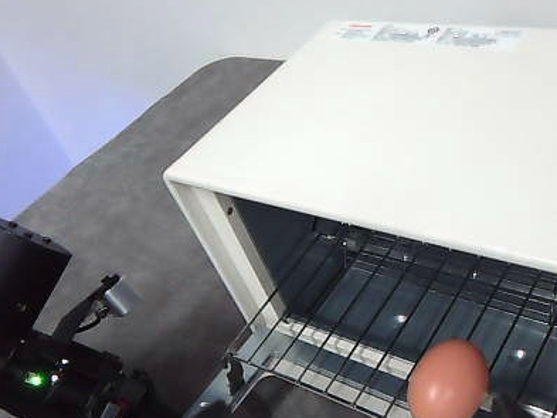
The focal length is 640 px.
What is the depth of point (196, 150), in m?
0.42
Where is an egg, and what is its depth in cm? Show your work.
Location: (448, 384)
Edge pixels: (414, 368), (481, 402)
Size in pixels = sqrt((481 - 414)**2 + (402 - 368)**2) = 75 px
Actual size ~ 4.4 cm
Distance from the camera = focal length * actual size / size in pixels = 640 * 4.4 / 75 = 37.5 cm
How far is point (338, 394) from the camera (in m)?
0.49
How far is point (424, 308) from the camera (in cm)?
52.6
